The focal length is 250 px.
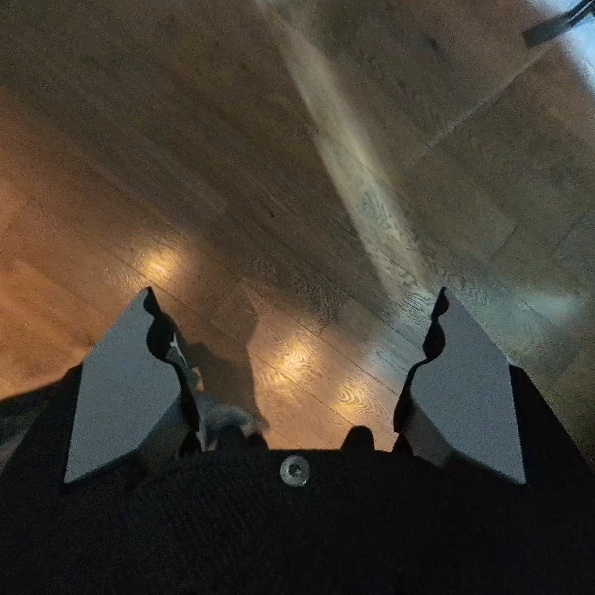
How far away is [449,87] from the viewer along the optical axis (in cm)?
74.9

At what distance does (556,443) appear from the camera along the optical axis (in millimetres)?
58

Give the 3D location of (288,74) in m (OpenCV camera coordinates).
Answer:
(-0.025, -0.644, 0.721)

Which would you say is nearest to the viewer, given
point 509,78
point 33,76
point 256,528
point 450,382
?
point 256,528

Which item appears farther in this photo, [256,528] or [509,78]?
[509,78]

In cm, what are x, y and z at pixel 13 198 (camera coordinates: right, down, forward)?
(-81.2, -28.3, 71.3)

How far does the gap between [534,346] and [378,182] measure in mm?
763

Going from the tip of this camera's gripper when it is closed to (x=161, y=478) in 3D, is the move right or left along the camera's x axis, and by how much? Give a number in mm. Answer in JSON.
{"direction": "left", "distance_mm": 26}

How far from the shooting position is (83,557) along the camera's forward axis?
0.040 meters

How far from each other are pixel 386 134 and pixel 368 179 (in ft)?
0.468

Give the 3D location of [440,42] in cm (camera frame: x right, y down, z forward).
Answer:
(42.0, -75.0, 73.5)

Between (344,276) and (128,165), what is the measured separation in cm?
71.1

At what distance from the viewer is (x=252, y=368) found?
0.801 meters

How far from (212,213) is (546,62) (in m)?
1.110

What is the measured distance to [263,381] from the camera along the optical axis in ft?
2.650

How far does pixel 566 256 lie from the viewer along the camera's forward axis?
2.684 feet

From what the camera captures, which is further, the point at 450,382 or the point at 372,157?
the point at 372,157

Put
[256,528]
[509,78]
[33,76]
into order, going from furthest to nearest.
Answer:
1. [509,78]
2. [33,76]
3. [256,528]

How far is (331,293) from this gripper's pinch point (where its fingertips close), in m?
0.645

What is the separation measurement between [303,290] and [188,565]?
0.748m

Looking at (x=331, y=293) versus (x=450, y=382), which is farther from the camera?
(x=331, y=293)

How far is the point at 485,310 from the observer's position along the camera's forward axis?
2.697 ft

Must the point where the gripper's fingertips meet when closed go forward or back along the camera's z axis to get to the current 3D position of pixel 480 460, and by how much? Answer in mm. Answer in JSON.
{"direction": "back", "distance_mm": 98}

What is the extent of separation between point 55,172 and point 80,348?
0.517 m

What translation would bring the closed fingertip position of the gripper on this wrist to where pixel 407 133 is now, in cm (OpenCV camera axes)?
(33.4, -48.2, 60.1)

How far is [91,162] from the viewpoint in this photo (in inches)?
28.11

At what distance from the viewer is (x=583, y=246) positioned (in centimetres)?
81.7
